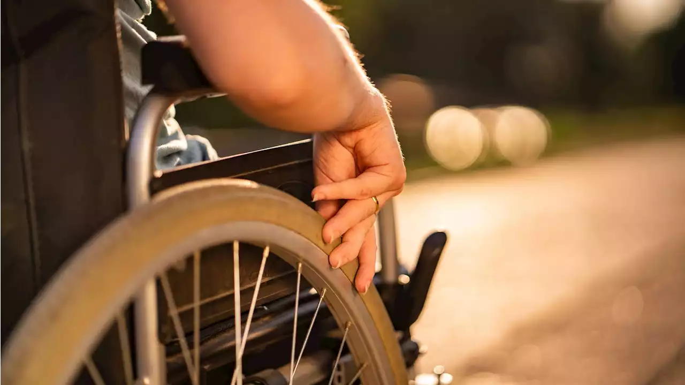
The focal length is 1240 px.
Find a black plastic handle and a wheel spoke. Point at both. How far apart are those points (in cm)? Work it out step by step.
Black plastic handle: at (419, 282), depth ≈ 146.0 cm
Wheel spoke: at (310, 329), depth ≈ 126.0 cm
Difference across the image ≈ 12.8 cm
Depth difference = 146.0 − 126.0 = 20.0 cm
Straight-line distance = √(difference across the image² + depth difference²) = √(12.8² + 20.0²) = 23.7 cm
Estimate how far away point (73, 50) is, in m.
1.060
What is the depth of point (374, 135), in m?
1.249
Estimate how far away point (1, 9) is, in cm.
106.2
